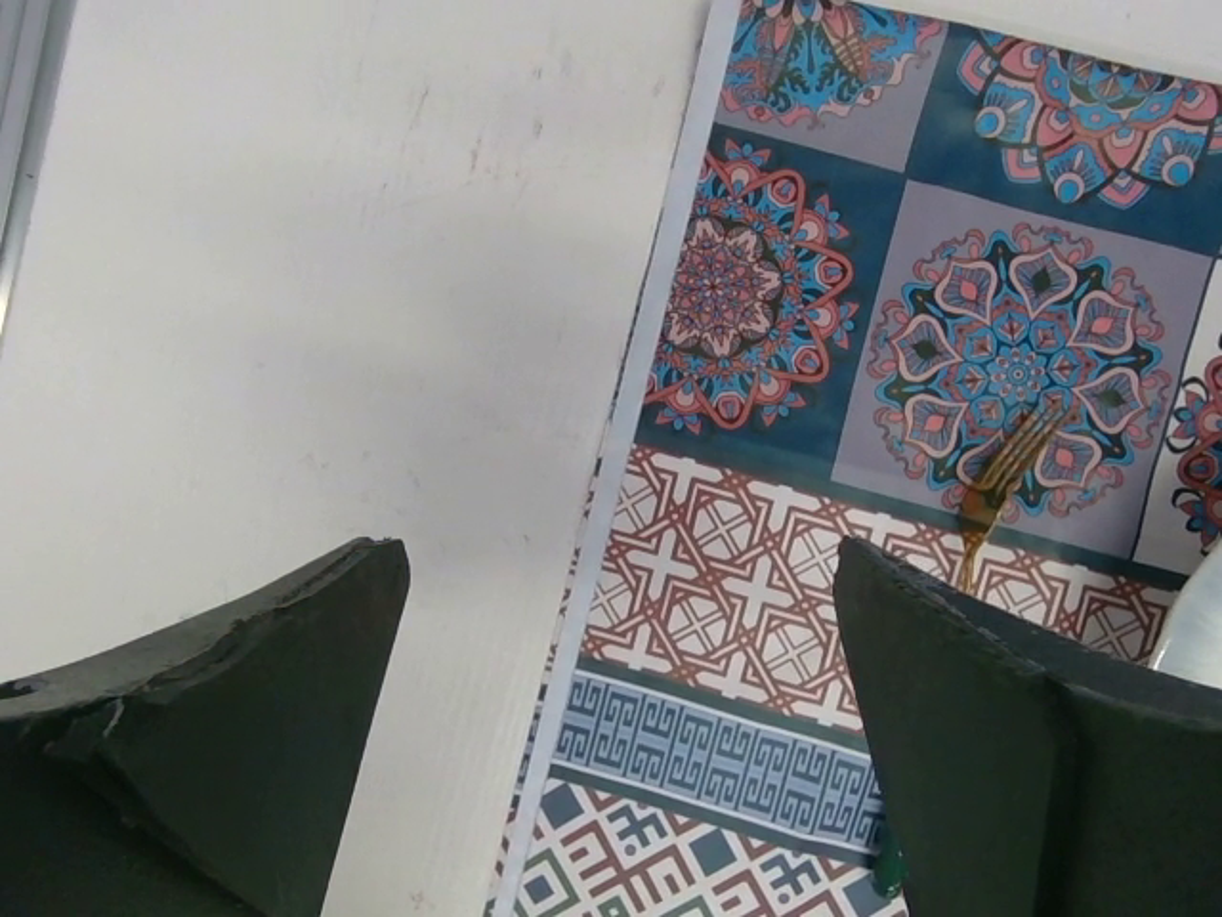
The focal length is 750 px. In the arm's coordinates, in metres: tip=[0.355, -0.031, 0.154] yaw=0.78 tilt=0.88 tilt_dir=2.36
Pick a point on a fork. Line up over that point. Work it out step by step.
Fork: pixel (986, 497)
Where the gripper would land: (622, 513)
Gap right in the picture ≈ 0.136 m
Gap up in the picture ≈ 0.007 m
Picture right, in the arm's axes = (cos(yaw), sin(yaw)) = (cos(0.78), sin(0.78)) = (0.711, 0.703)
Picture up, in the arm's axes = (-sin(yaw), cos(yaw)) = (-0.703, 0.711)
Move = gap right · picture right + gap up · picture up = 0.136 · (0.711, 0.703) + 0.007 · (-0.703, 0.711) = (0.092, 0.101) m
Target = tip + move = (0.355, -0.031) + (0.092, 0.101) = (0.447, 0.070) m
Length of the move = √(0.092² + 0.101²) = 0.137 m
Lined up to begin with (within 0.02 m)? 0.137 ≥ 0.02, so no
